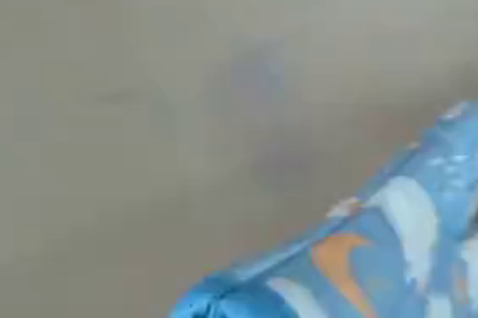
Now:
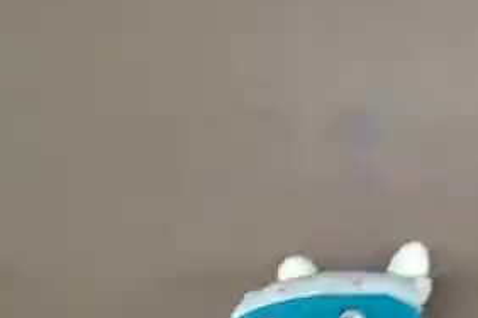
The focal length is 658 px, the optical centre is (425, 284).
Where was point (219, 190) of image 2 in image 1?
[97, 216]
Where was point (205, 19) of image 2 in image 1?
out of view
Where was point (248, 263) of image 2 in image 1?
[169, 301]
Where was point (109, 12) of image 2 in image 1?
out of view
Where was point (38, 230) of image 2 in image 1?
out of view
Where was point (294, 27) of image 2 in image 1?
out of view
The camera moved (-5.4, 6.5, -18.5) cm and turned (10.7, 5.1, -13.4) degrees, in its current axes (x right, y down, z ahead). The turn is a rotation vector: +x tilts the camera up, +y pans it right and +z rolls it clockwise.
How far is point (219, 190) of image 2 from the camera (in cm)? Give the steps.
Match in image 1: (97, 216)
Lens distortion: small
Without the rotation = (97, 216) rotated by (-10.7, -5.1, 13.4) degrees = (37, 254)
Parallax in x = 37 − 219 = -182 px
Pixels from centre = 37 − 425 = -388 px
Depth = (focal length × move right − pixels from centre × move ahead) / parallax = (658 × (-5.4) − (-388) × (-18.5)) / (-182) = (-3553.2 − 7178) / (-182) = -10731.2 / (-182) = 59.0 cm
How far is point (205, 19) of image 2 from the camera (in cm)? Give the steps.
Match in image 1: out of view, so can't triangulate
Depth ≈ 56.0 cm
